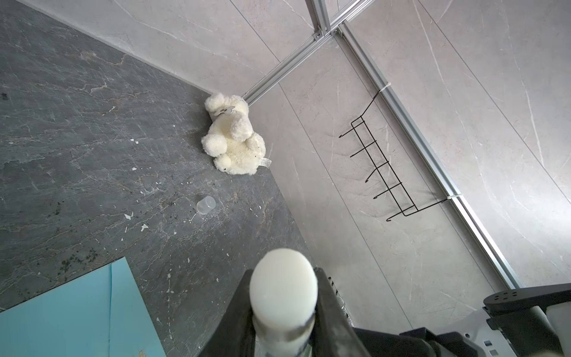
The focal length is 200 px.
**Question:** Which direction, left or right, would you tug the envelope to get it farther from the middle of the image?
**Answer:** left

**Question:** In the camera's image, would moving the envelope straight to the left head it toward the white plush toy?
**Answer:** no

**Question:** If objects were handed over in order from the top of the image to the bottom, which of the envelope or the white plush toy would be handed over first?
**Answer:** the white plush toy

